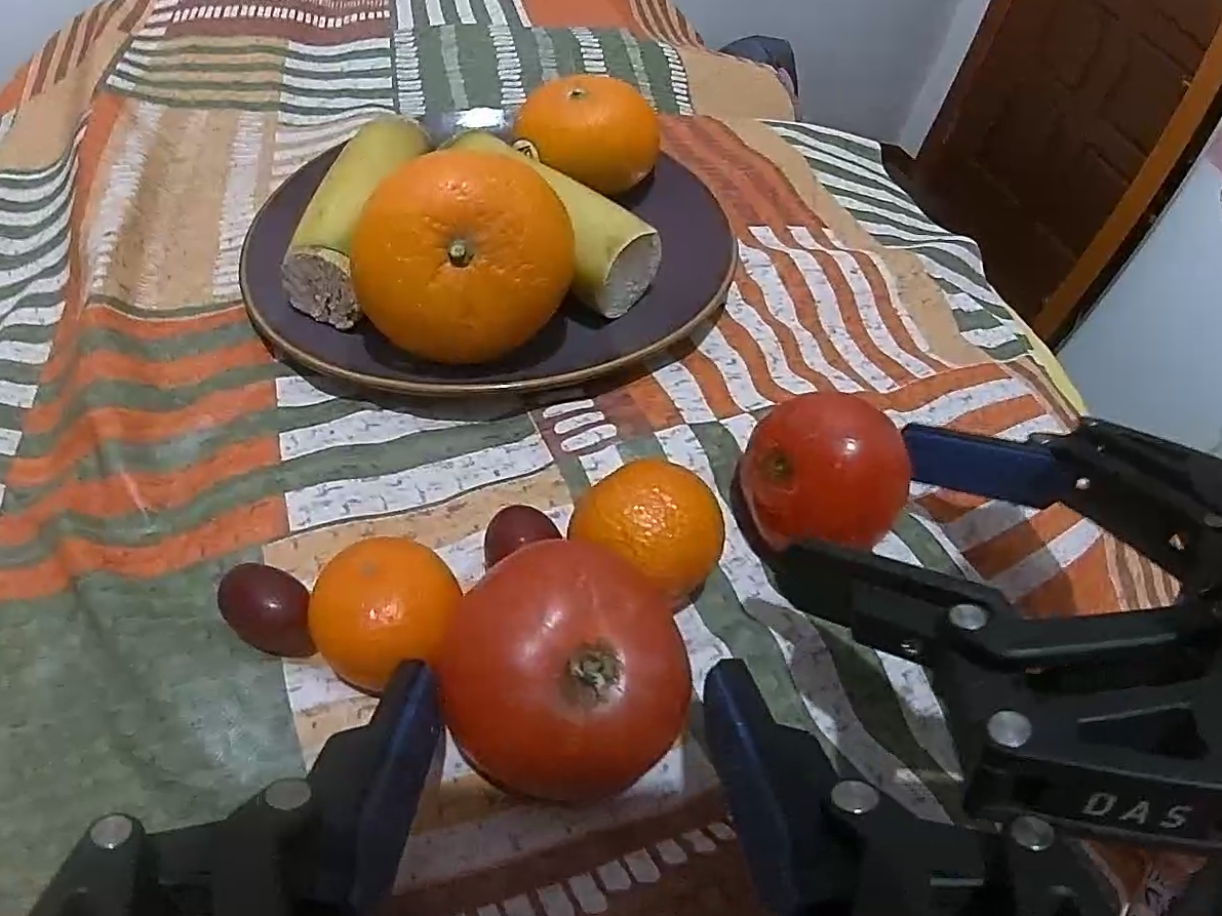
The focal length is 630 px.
- Getting the striped patchwork cloth located at (73,400) to the smaller orange located at (387,599) means moving it which way on screen, right or left?
= right
- Taking the large red tomato located at (563,678) as the starting point, is the striped patchwork cloth located at (73,400) up or down in the frame?
= up
- To bring the smaller orange located at (387,599) to the dark purple plate located at (581,345), is the motion to the right or to the left in the image?
= right
- Can you tell me if the large red tomato located at (563,678) is narrow enough for a gripper that opens to 20 millimeters? (yes/no)
= no
- Toward which side of the frame must the large red tomato located at (563,678) be moved to get to the striped patchwork cloth located at (73,400)? Say left or right.
= left
